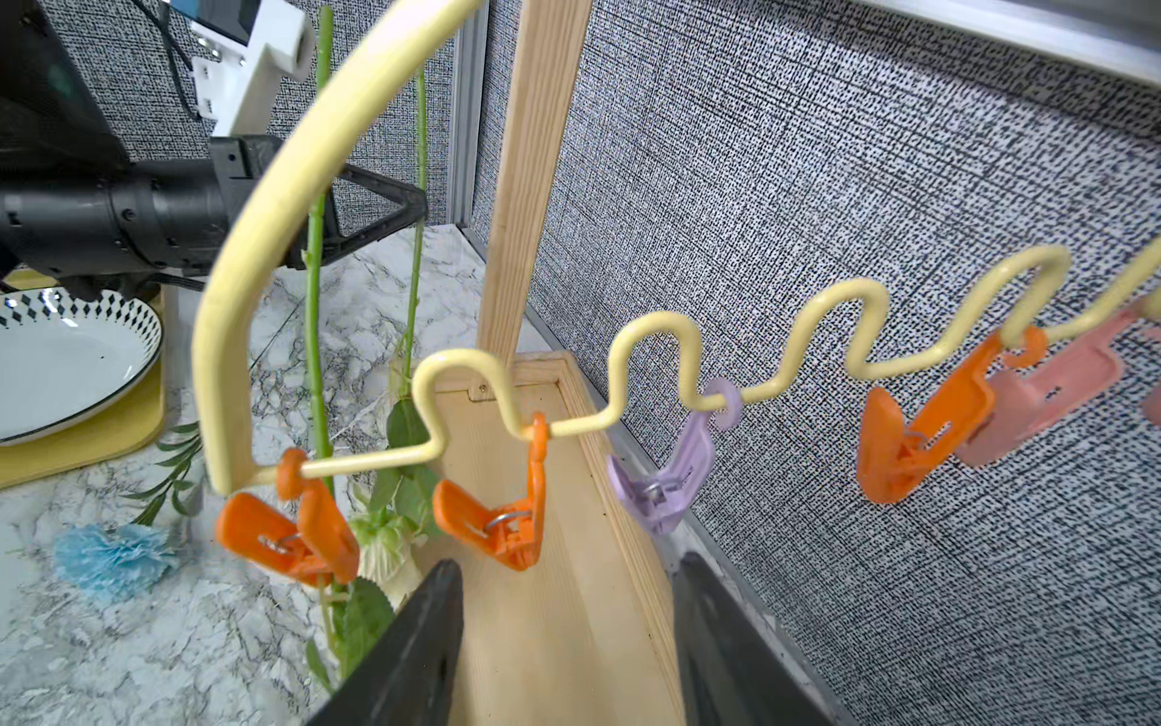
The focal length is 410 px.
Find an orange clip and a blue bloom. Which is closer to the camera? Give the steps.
Orange clip: at (312, 550), depth: about 12.9 cm
Blue bloom: at (115, 563), depth: about 31.1 cm
Compare the depths: 12.9 < 31.1
Answer: orange clip
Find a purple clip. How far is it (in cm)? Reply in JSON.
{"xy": [691, 460], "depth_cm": 12.8}
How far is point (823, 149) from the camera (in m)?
0.323
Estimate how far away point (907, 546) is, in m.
0.324
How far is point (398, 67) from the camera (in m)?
0.057
